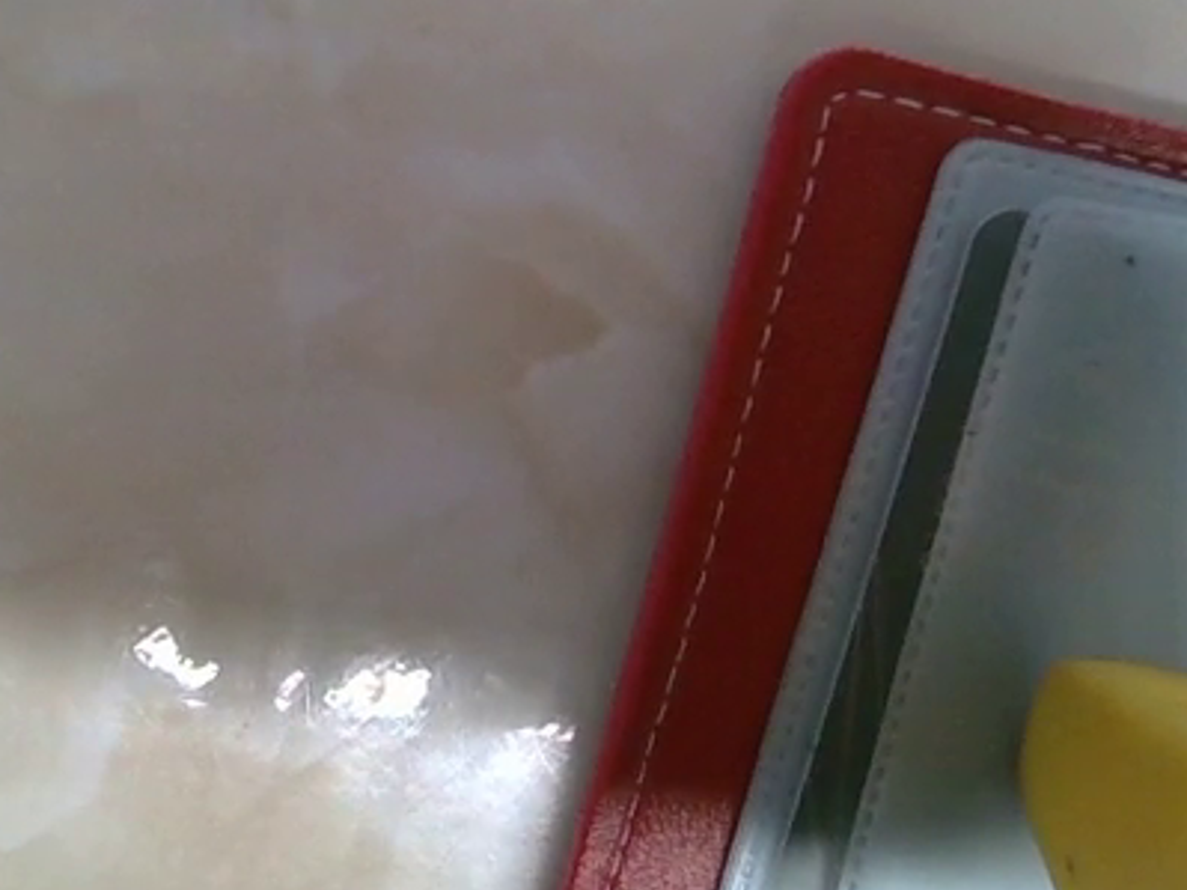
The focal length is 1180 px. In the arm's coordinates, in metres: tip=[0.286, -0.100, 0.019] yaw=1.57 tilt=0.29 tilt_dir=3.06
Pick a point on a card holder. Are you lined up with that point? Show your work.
Card holder: at (1179, 480)
Going straight down, the gripper lands at: (442, 658)
Gap right in the image ≈ 0.063 m
Gap up in the image ≈ 0.017 m
Image right, in the arm's axes = (cos(yaw), sin(yaw)) = (cos(1.57), sin(1.57)) = (0.001, 1.000)
Image up, in the arm's axes = (-sin(yaw), cos(yaw)) = (-1.000, 0.001)
Move = gap right × image right + gap up × image up = 0.063 × (0.001, 1.000) + 0.017 × (-1.000, 0.001) = (-0.017, 0.063) m
Goal = tip + move = (0.286, -0.100) + (-0.017, 0.063) = (0.269, -0.037) m
Distance to move = √((-0.017)² + 0.063²) = 0.065 m
Lined up (within 0.02 m)? 0.065 ≥ 0.02, so no
